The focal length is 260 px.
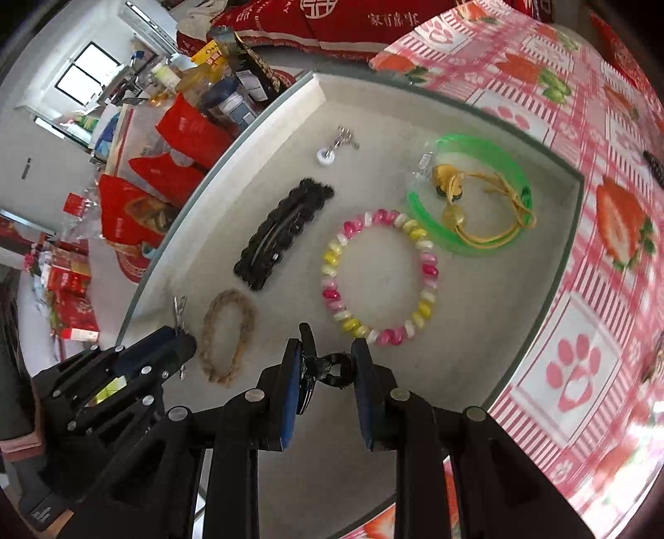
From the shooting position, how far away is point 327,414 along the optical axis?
12.5 cm

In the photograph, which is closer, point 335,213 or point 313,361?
point 313,361

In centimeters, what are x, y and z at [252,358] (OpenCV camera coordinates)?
(-4.4, 4.6, 14.6)

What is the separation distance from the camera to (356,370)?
0.10m

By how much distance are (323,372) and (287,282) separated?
0.201ft

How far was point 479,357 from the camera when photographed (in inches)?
4.16

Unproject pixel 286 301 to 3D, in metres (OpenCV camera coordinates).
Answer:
(-0.022, 0.011, 0.146)

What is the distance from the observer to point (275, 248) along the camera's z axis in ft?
0.49

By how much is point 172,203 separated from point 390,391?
0.51 m

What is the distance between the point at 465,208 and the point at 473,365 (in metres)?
0.08

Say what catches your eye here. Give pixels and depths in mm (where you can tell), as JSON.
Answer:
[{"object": "bead bracelet", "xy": [379, 275]}, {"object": "tablecloth", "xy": [581, 290]}, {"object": "black barrette", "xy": [284, 234], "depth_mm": 149}]

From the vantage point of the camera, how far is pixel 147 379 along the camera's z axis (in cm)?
10.9

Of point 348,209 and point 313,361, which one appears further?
point 348,209

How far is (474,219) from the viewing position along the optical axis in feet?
0.39

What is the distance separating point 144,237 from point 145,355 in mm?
365

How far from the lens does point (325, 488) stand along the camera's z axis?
11.4 cm

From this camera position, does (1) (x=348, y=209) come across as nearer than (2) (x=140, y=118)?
Yes

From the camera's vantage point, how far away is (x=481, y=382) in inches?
3.96
